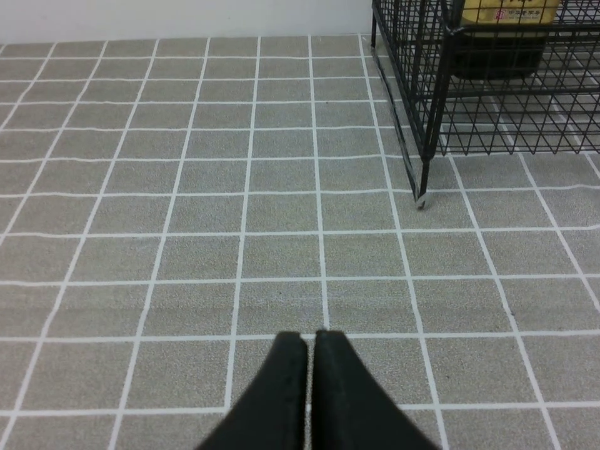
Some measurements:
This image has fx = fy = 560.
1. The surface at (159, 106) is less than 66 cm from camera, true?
yes
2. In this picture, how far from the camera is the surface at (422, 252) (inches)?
around 13.4 in
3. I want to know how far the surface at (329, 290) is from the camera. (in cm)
around 31.5 cm
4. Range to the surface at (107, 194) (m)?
around 0.373 m
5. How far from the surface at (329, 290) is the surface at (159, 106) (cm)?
around 23.7 cm
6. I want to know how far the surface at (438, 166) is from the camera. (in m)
around 0.410 m
